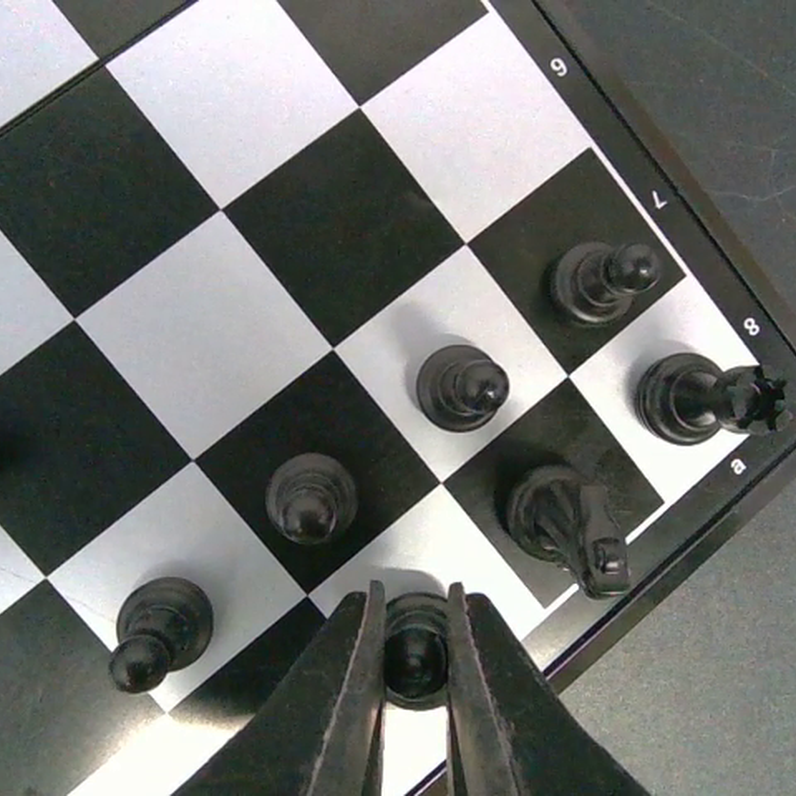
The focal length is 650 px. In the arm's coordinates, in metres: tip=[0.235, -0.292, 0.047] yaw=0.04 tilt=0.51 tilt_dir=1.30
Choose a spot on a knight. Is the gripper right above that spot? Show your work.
Knight: at (569, 523)
Going straight down, the gripper lands at: (418, 627)
Gap right in the picture ≈ 0.025 m
Gap up in the picture ≈ 0.014 m
Picture right, in the arm's axes = (cos(yaw), sin(yaw)) = (cos(0.04), sin(0.04)) = (0.999, 0.040)
Picture up, in the arm's axes = (-sin(yaw), cos(yaw)) = (-0.040, 0.999)
Move = gap right × picture right + gap up × picture up = 0.025 × (0.999, 0.040) + 0.014 × (-0.040, 0.999) = (0.024, 0.015) m
Target = tip + move = (0.235, -0.292) + (0.024, 0.015) = (0.259, -0.277) m
Distance to move = √(0.024² + 0.015²) = 0.028 m
Lined up (within 0.02 m)? 0.028 ≥ 0.02, so no
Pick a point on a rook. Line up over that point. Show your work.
Rook: at (702, 398)
Going straight down, the gripper lands at: (418, 627)
Gap right in the picture ≈ 0.050 m
Gap up in the picture ≈ 0.035 m
Picture right, in the arm's axes = (cos(yaw), sin(yaw)) = (cos(0.04), sin(0.04)) = (0.999, 0.040)
Picture up, in the arm's axes = (-sin(yaw), cos(yaw)) = (-0.040, 0.999)
Move = gap right × picture right + gap up × picture up = 0.050 × (0.999, 0.040) + 0.035 × (-0.040, 0.999) = (0.049, 0.037) m
Target = tip + move = (0.235, -0.292) + (0.049, 0.037) = (0.284, -0.255) m
Distance to move = √(0.049² + 0.037²) = 0.061 m
Lined up before moving (within 0.02 m)? 0.061 ≥ 0.02, so no
